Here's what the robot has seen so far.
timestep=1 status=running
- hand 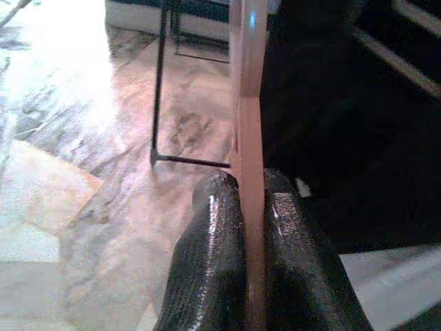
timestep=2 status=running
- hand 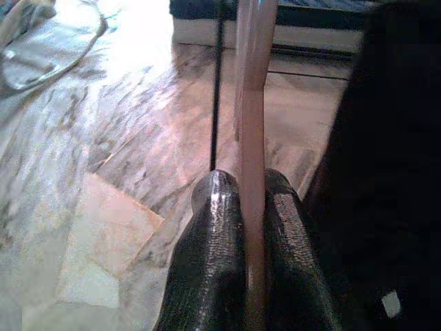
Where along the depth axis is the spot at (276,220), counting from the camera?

About 66 mm.

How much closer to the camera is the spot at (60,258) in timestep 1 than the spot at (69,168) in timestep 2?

214 mm.

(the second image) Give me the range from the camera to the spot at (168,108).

About 1080 mm.

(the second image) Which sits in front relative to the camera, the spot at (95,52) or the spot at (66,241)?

The spot at (66,241).

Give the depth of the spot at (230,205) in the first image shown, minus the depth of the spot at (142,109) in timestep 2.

-1011 mm.

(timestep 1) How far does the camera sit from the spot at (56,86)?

About 1051 mm.

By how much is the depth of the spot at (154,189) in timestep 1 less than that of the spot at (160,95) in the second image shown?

240 mm.

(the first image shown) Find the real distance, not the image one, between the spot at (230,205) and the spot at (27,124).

About 1079 mm.

